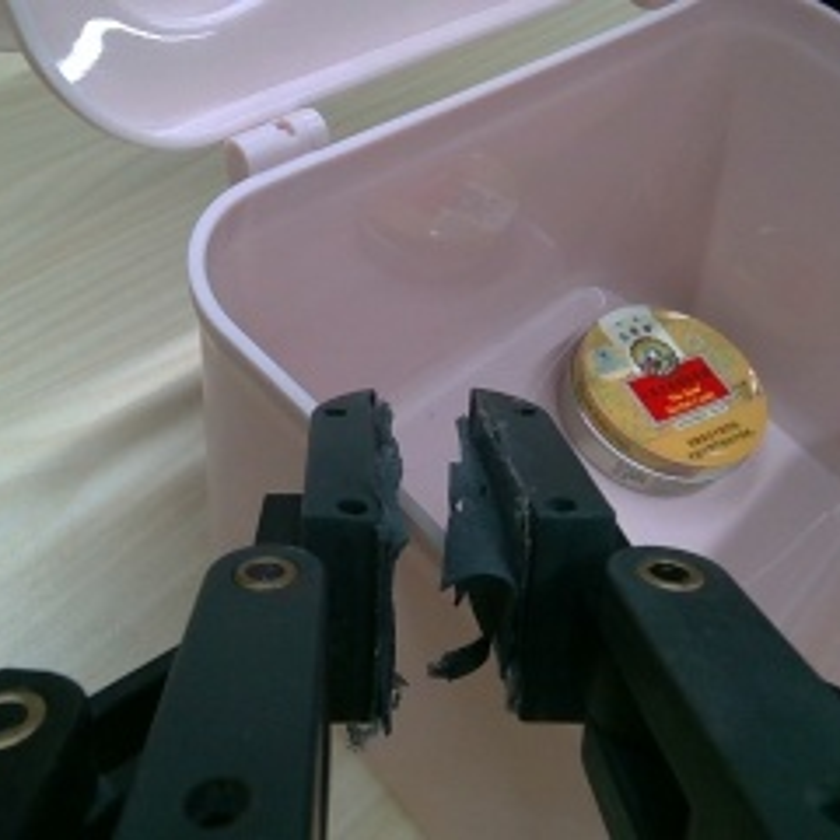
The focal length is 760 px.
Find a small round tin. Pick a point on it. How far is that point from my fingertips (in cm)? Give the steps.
Where the fingertips would meet: at (424, 470), depth ≈ 11.4 cm
Small round tin: at (663, 390), depth ≈ 26.5 cm
Ahead = object depth − fingertip depth = 26.5 − 11.4 = 15.1 cm
Right of the fingertips ≈ 9.6 cm
Down from the fingertips ≈ -1.8 cm
Distance = √(ahead² + right² + down²) = √(15.1² + 9.6² + (-1.8)²) = 18.0 cm
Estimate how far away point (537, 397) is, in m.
0.283
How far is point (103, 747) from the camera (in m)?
0.065
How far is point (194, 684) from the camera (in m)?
0.058
